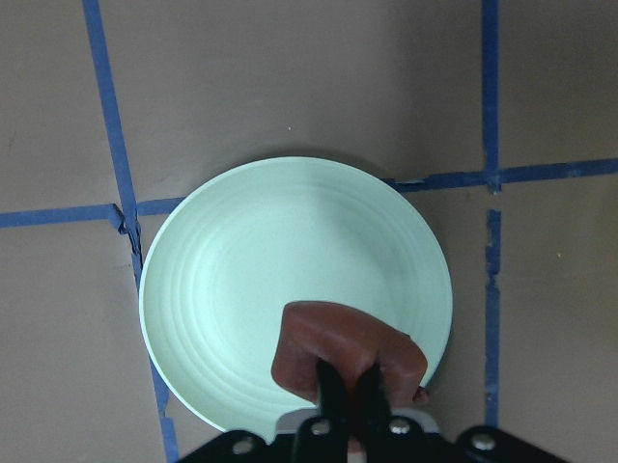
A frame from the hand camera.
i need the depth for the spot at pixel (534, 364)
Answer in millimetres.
318mm
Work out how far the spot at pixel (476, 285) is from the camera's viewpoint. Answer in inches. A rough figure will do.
12in
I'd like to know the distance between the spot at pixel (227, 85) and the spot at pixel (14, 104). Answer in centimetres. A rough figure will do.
14cm
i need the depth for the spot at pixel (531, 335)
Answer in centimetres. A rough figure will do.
31cm
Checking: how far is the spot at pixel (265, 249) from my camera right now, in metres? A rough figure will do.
0.30m
